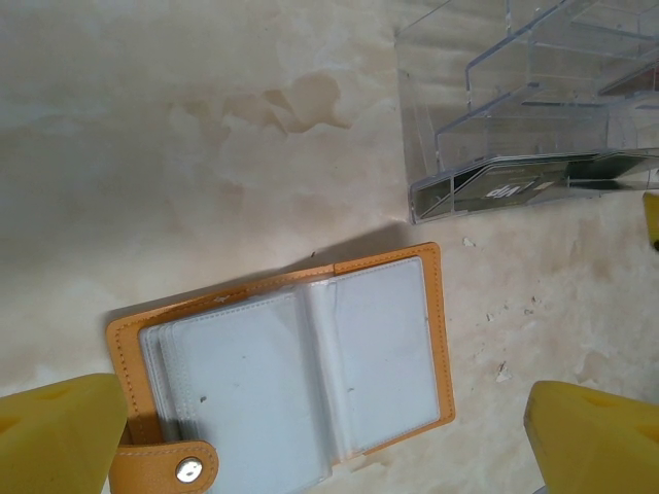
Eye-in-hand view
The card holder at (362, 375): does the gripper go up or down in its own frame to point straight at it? down
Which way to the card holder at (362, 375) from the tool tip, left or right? right
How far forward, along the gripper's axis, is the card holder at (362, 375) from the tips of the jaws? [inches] 3.4 inches
